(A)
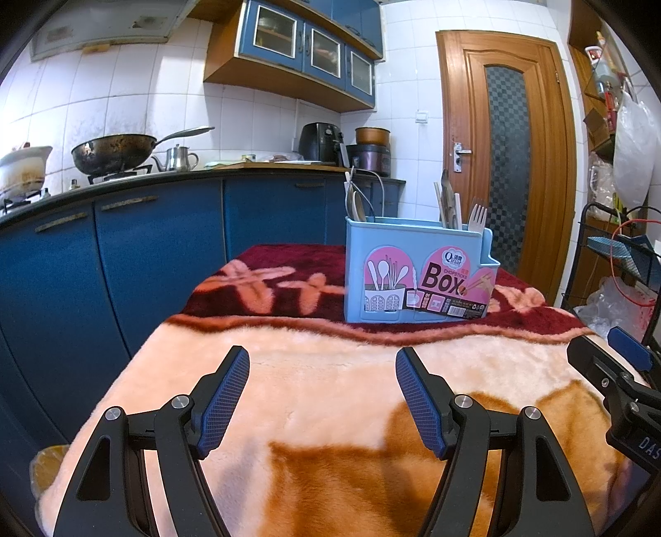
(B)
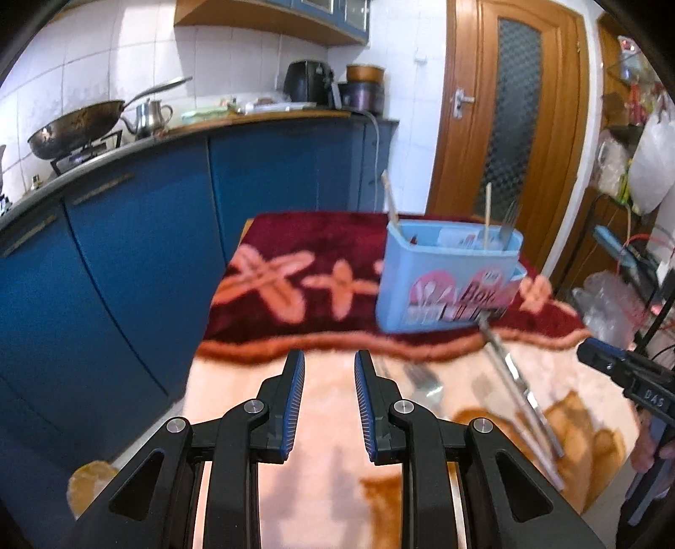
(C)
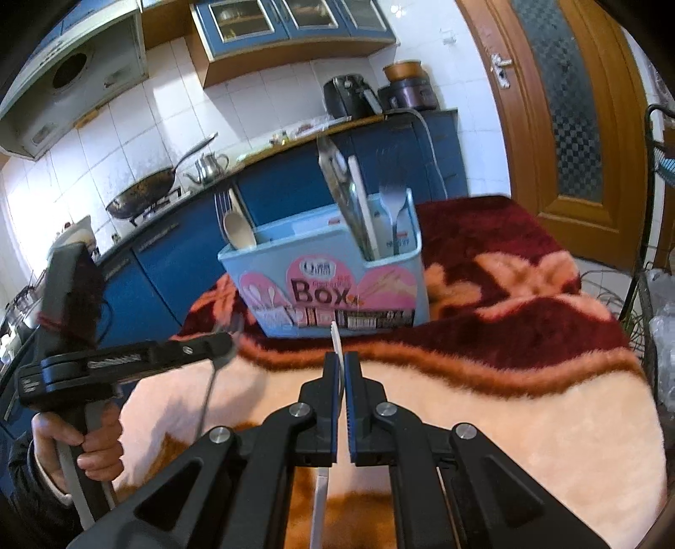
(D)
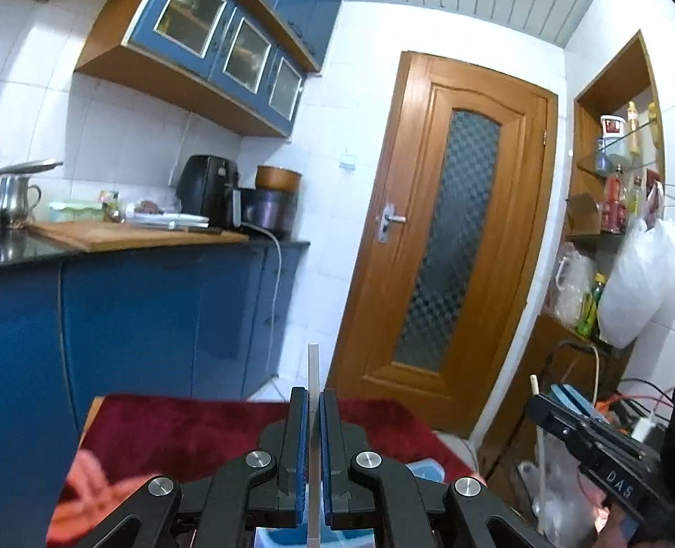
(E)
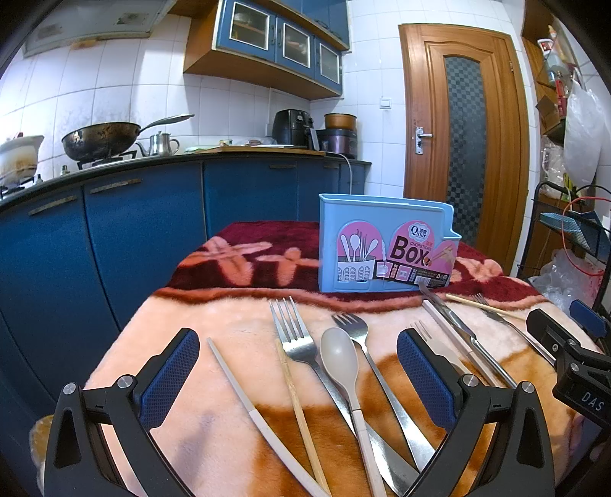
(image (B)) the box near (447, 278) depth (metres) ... 0.24
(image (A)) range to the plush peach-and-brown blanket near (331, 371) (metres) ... 0.19
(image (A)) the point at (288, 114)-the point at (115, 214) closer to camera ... point at (115, 214)
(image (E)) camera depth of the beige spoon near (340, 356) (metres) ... 0.17
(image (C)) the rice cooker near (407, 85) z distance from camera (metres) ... 0.98
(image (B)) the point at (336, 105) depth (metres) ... 1.00
